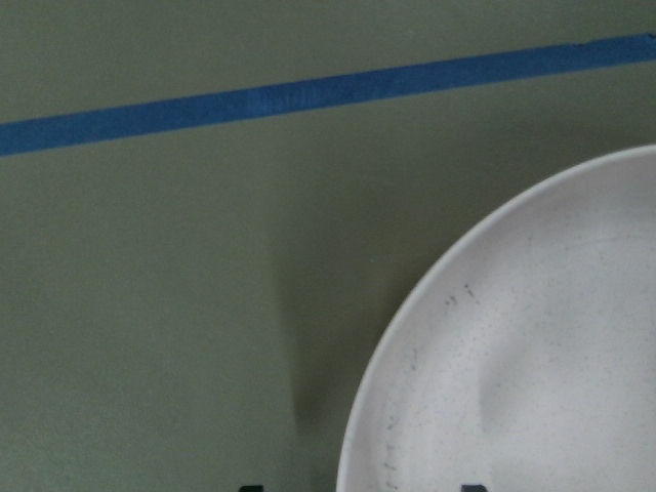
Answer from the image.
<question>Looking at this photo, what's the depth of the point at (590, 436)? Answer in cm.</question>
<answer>17.4 cm</answer>
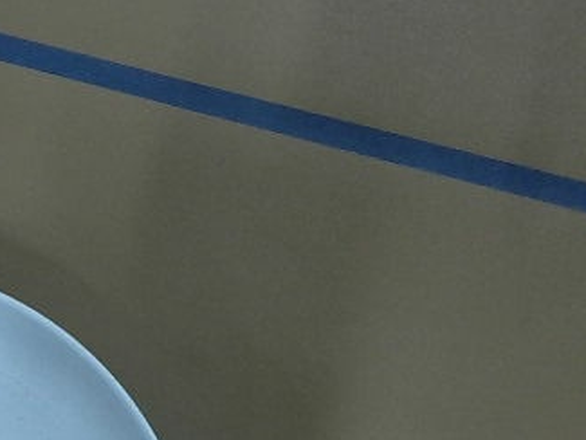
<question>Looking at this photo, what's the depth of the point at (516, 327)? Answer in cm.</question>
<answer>29.0 cm</answer>
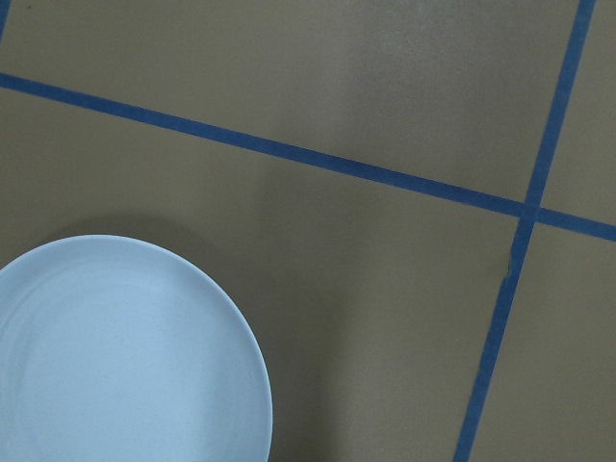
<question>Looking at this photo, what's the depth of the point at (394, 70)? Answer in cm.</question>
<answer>29.7 cm</answer>
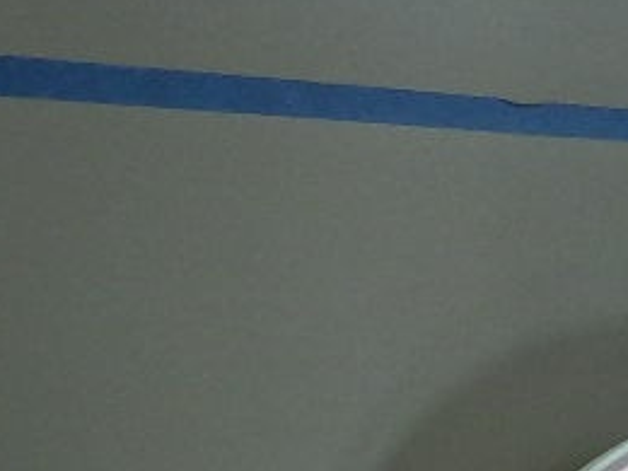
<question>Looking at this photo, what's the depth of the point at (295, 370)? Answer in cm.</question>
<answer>30.3 cm</answer>
